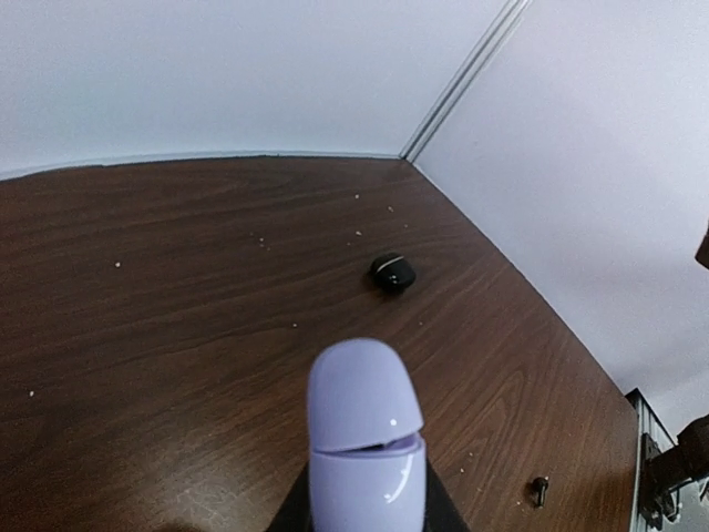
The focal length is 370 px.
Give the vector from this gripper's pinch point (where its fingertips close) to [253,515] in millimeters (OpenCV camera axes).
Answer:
(-67, 89, 91)

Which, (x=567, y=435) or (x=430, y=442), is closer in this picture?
(x=430, y=442)

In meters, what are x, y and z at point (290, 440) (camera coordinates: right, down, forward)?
(-0.050, 0.110, 0.233)

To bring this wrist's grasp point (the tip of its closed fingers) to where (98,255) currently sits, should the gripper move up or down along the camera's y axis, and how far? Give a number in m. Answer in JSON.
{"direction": "up", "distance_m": 0.070}

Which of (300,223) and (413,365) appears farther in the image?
(300,223)

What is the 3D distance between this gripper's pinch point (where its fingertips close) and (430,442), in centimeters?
22.3

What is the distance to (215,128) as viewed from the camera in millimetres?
412

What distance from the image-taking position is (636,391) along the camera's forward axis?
1.976 ft

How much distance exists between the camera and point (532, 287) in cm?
64.2

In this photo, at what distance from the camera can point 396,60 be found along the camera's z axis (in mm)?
530

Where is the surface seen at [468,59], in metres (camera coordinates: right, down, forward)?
(0.210, -0.441, 0.647)

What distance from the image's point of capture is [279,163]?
475 millimetres

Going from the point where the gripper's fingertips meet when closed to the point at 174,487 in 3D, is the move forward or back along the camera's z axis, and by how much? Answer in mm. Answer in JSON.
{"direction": "forward", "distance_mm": 79}

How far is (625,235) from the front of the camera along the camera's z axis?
57.1cm

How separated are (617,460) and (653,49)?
2.293ft

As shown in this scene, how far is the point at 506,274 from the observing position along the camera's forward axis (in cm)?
61.7

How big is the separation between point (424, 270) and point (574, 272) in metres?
0.371

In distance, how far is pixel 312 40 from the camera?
40.0 centimetres

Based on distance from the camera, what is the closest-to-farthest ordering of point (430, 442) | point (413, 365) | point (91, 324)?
point (91, 324) < point (430, 442) < point (413, 365)

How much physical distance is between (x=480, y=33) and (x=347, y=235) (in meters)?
0.527

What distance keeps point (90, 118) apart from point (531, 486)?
573 millimetres

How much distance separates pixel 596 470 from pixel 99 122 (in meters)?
0.706

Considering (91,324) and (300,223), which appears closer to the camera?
(91,324)

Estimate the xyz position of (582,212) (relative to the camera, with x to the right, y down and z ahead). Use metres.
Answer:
(0.410, -0.123, 0.613)

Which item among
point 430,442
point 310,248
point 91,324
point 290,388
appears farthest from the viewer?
point 310,248

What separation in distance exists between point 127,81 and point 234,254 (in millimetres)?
211

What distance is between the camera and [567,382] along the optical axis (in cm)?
47.9
